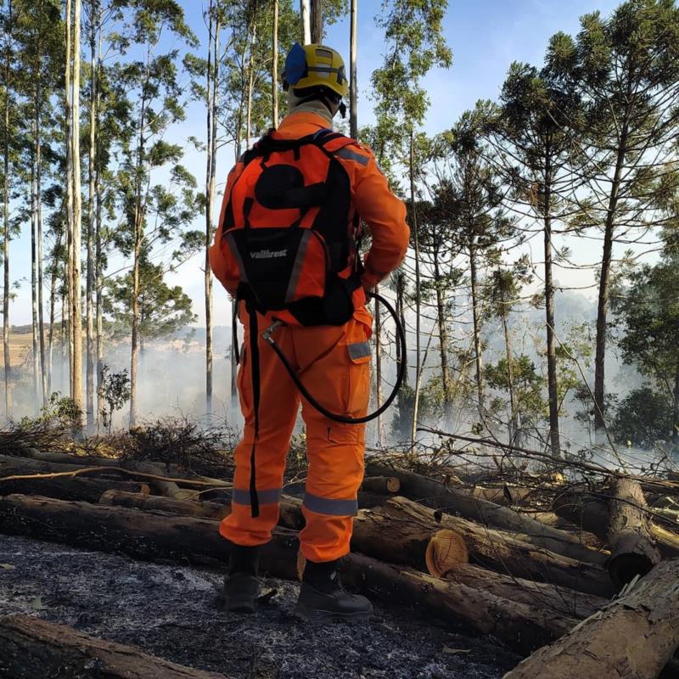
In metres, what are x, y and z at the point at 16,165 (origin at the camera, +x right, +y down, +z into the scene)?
(-16.32, -8.77, 28.11)

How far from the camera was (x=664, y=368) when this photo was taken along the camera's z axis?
71.8 feet

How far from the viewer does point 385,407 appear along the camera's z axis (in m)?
2.44

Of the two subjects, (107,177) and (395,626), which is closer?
(395,626)

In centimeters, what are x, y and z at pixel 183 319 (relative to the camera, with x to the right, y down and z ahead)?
(-1269, -162, 4531)

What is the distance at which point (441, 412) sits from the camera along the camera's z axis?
922 inches

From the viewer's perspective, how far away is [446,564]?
256 centimetres

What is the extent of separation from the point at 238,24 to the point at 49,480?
24557mm

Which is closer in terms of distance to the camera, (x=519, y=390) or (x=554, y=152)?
(x=554, y=152)

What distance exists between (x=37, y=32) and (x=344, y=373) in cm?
2841

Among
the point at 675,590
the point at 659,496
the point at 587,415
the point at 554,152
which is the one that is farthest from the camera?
the point at 587,415

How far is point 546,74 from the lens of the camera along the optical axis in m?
16.1

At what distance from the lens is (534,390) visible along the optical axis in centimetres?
2505

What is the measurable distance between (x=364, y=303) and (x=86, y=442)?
20.3 feet

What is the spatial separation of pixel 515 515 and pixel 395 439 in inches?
864

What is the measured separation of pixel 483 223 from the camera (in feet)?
71.2

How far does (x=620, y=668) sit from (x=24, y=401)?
1877 inches

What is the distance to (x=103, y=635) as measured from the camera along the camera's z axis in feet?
6.43

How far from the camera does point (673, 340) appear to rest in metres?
19.8

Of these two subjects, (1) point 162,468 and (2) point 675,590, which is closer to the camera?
(2) point 675,590

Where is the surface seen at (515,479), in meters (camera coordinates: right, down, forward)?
(1.26, 1.00, 3.97)

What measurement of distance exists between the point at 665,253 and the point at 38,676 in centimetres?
2334

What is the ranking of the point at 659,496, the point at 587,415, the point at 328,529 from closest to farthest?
the point at 328,529 → the point at 659,496 → the point at 587,415
